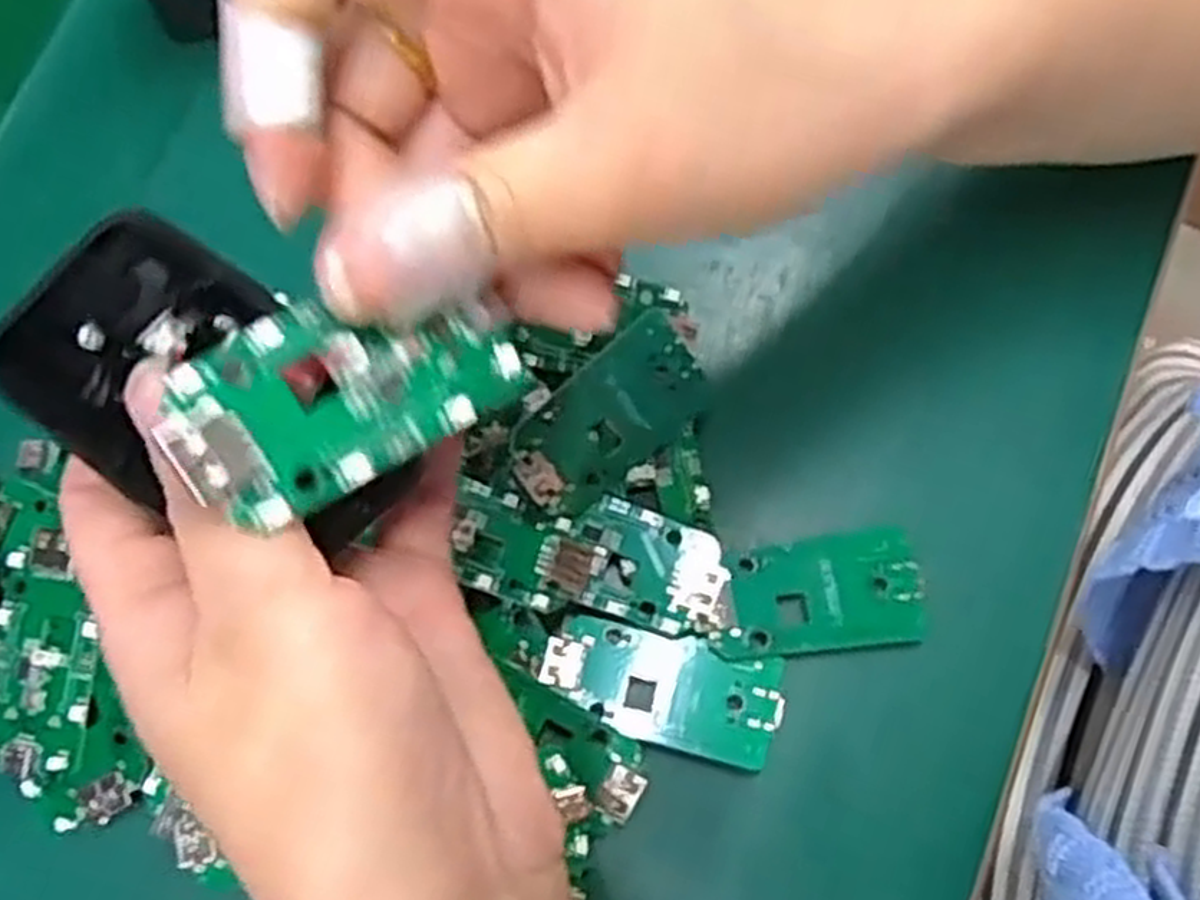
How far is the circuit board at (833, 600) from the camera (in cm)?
30.2
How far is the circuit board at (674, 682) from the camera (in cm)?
29.5
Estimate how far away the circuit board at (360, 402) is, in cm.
18.6
